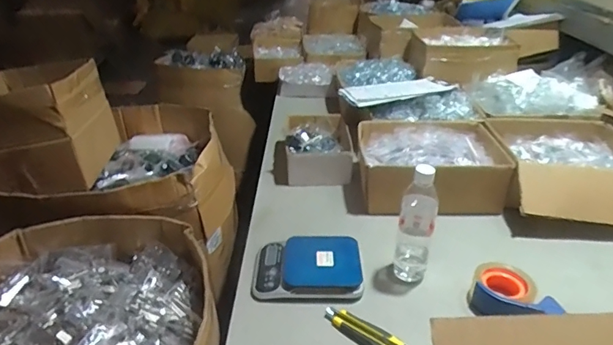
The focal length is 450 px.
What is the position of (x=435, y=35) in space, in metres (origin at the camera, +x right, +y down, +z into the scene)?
(0.456, -0.484, 1.586)

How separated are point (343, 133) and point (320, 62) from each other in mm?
518

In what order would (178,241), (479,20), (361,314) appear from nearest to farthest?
(361,314), (178,241), (479,20)

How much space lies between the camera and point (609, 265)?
87.1 centimetres

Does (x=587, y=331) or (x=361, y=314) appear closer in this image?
(x=587, y=331)

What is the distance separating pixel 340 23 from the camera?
2.08 m

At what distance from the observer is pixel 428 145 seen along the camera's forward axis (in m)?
1.11

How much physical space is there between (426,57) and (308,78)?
42.9 centimetres

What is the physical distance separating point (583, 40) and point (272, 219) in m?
1.32

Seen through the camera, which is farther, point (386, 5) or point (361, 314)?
point (386, 5)

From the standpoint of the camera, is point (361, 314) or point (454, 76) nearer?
point (361, 314)

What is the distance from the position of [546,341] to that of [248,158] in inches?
65.83

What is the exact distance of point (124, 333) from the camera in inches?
26.93

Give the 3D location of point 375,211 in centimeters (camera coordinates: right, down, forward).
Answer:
(15.9, 9.0, 102.3)

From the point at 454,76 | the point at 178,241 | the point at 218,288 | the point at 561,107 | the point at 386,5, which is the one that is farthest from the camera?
the point at 386,5

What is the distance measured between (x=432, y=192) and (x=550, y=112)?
0.70 m

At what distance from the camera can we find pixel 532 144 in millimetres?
1201

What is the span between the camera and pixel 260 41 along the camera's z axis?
2021mm

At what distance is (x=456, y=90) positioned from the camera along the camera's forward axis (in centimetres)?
124.1

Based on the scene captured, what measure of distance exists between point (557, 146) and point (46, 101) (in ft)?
4.05

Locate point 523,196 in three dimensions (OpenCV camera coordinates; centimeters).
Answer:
(45.7, 5.0, 94.1)

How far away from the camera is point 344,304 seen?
0.78 m

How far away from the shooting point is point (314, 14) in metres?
2.08
